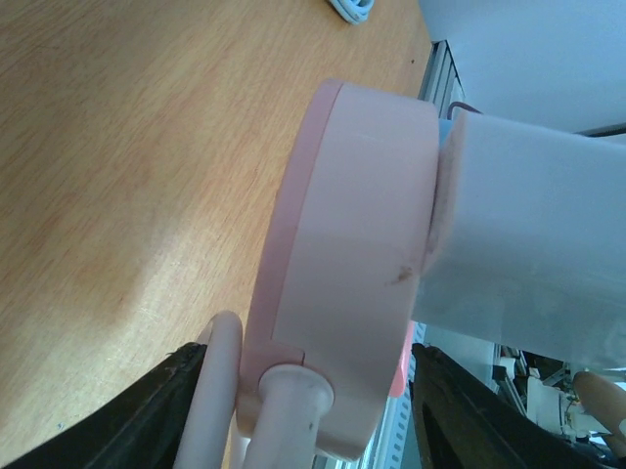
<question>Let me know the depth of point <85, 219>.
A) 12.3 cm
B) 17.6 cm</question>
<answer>B</answer>
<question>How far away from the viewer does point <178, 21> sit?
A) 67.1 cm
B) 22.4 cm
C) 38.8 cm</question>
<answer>B</answer>
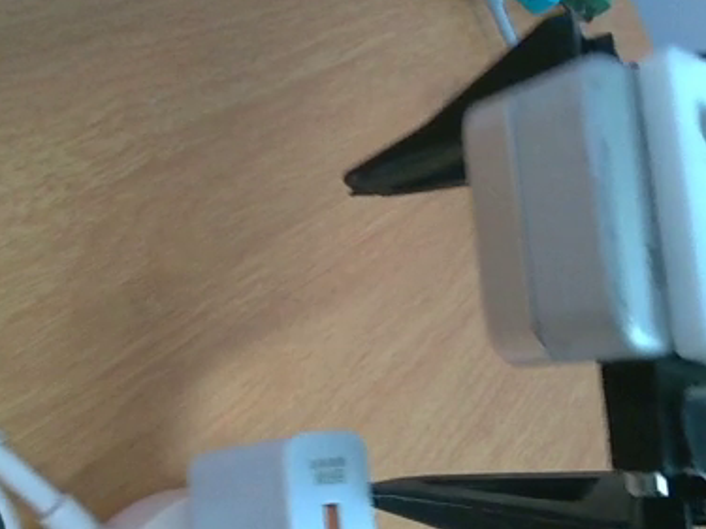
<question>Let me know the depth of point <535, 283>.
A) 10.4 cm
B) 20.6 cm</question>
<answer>A</answer>
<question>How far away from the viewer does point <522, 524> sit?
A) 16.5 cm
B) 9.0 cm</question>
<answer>A</answer>
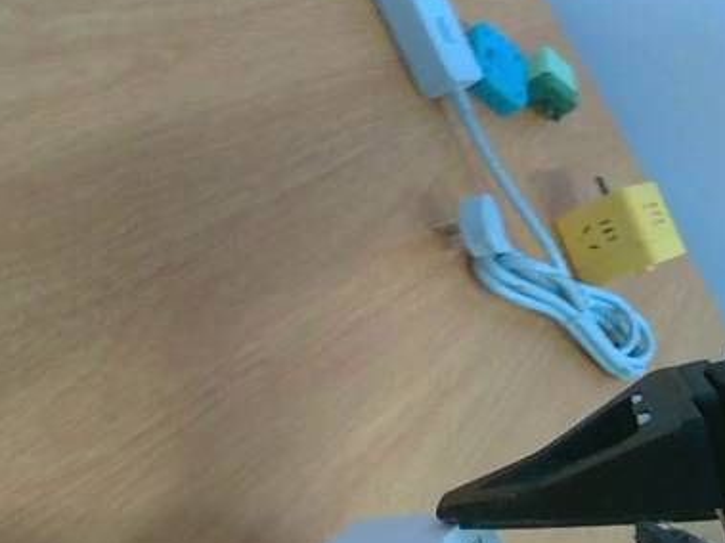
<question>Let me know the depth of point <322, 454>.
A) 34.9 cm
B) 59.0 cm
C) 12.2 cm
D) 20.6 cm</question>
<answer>A</answer>
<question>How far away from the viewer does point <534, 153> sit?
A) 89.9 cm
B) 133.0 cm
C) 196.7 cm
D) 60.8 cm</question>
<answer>D</answer>
